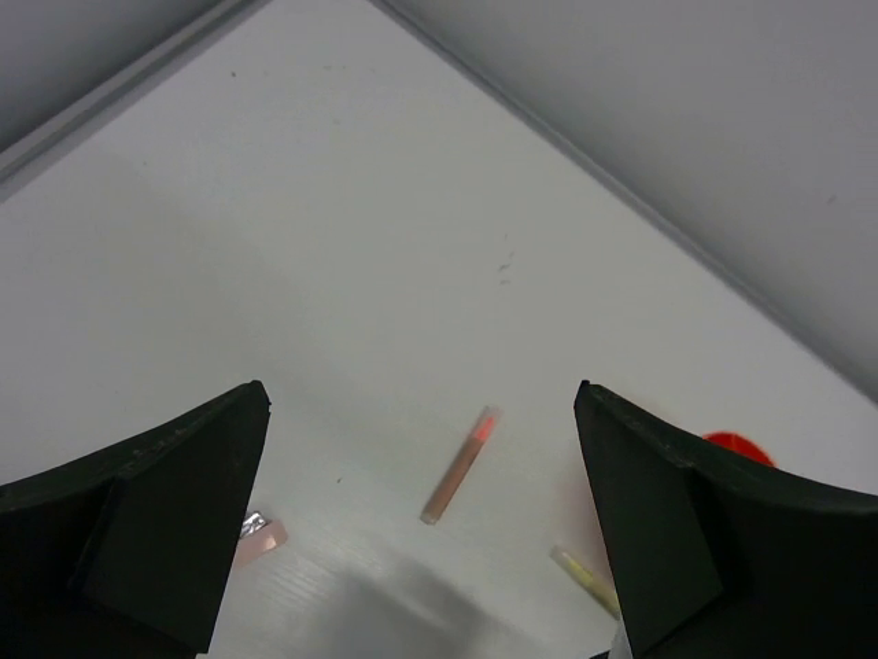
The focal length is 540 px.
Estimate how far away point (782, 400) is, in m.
0.678
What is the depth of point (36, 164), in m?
0.393
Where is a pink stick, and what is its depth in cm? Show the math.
Location: (460, 467)
Endpoints: (426, 522), (494, 407)
Apparent span = √((494 - 426)² + (522 - 407)²) = 134 px
Actual span ≈ 11.8 cm
Distance = focal length × actual span / apparent span = 540 × 11.8 / 134 = 47.6 cm
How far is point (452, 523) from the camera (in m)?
0.424
